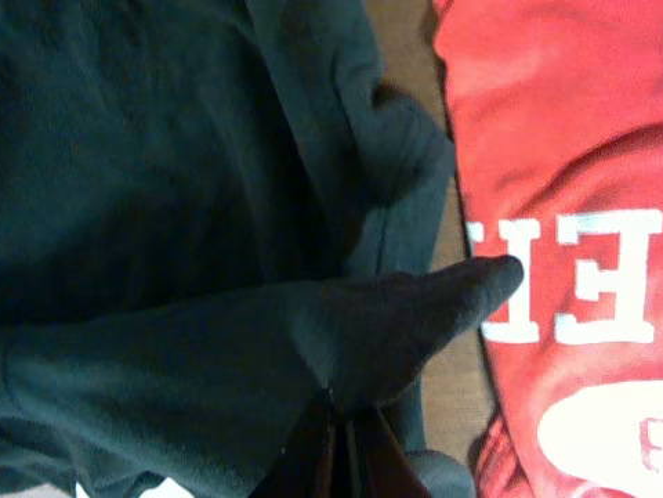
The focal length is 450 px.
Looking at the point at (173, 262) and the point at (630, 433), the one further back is the point at (173, 262).
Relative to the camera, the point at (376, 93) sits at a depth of 20 centimeters.
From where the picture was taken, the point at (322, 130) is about 20 centimeters away.
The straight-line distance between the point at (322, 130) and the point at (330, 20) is 5 centimeters.
